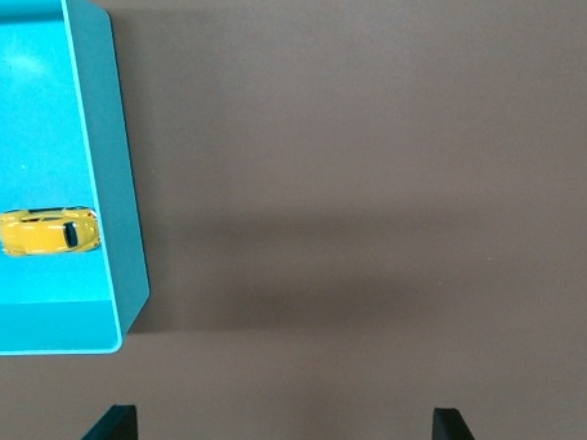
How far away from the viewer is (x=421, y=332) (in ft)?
1.801

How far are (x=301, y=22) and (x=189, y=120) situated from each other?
144mm

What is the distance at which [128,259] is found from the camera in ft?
1.616

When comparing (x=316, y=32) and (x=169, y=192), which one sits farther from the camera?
(x=169, y=192)

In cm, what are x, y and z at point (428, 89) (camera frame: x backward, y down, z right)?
(-47.8, -12.6, 13.0)

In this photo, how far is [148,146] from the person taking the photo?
51.4cm

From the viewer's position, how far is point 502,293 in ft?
1.738

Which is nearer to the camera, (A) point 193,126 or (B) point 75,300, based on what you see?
(A) point 193,126

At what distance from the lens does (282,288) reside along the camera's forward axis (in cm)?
54.6

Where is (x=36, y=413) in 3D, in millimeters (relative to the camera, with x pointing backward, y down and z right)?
(-615, 236, -312)

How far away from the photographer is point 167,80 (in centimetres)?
49.4

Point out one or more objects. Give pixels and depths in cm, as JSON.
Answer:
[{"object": "yellow beetle car", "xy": [48, 232], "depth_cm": 50.4}, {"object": "teal bin", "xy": [121, 173], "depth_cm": 49.2}]

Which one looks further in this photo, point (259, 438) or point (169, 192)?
point (259, 438)

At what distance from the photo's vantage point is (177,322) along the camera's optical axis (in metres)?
0.568

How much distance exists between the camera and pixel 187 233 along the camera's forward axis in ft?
1.762

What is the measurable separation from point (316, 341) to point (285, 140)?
22.7cm

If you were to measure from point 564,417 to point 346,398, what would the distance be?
0.259m

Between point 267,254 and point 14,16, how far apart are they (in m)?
0.332
